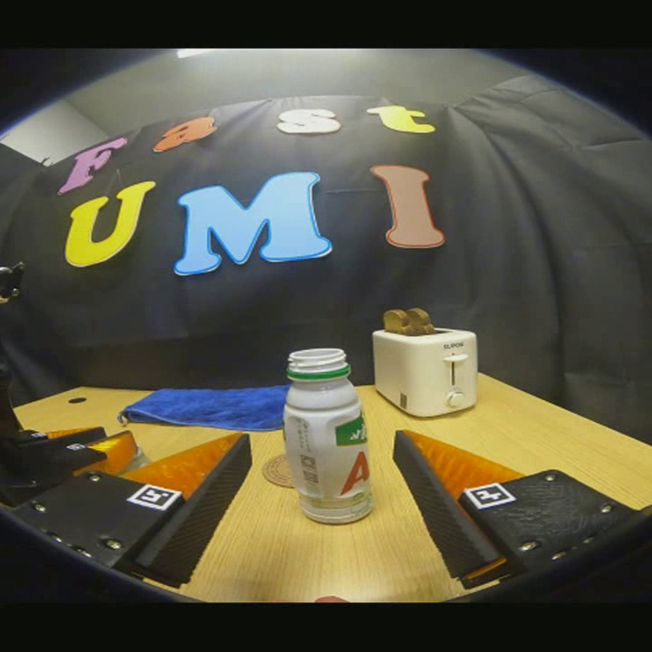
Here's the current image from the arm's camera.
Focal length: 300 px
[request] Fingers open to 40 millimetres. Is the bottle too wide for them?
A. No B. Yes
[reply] B
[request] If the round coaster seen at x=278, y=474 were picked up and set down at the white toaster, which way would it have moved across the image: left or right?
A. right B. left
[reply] A
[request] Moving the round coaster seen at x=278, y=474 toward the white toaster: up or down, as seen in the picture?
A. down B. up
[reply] B
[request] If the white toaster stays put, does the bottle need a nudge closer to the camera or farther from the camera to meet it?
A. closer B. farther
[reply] B
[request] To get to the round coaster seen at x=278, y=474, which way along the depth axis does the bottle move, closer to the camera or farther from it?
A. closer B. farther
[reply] B
